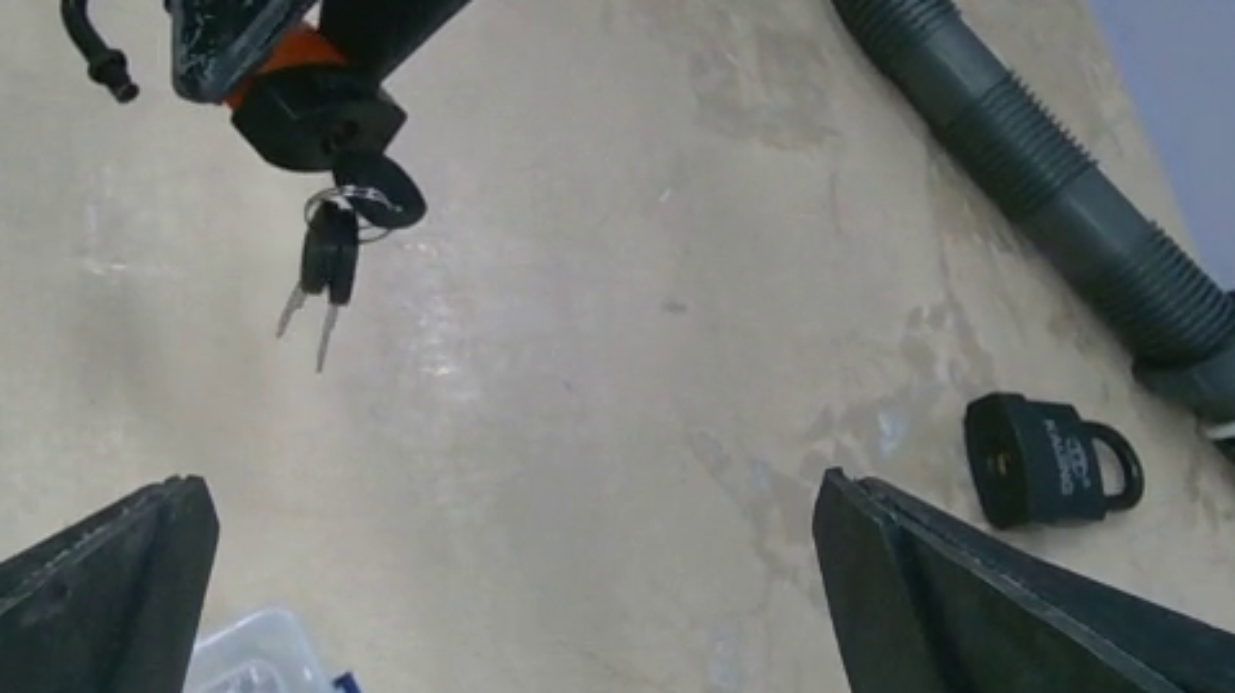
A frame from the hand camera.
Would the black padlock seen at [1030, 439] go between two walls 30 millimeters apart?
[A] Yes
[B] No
B

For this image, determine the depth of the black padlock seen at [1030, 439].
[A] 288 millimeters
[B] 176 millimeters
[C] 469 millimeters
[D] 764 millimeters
C

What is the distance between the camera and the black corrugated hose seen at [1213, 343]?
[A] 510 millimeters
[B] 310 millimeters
A

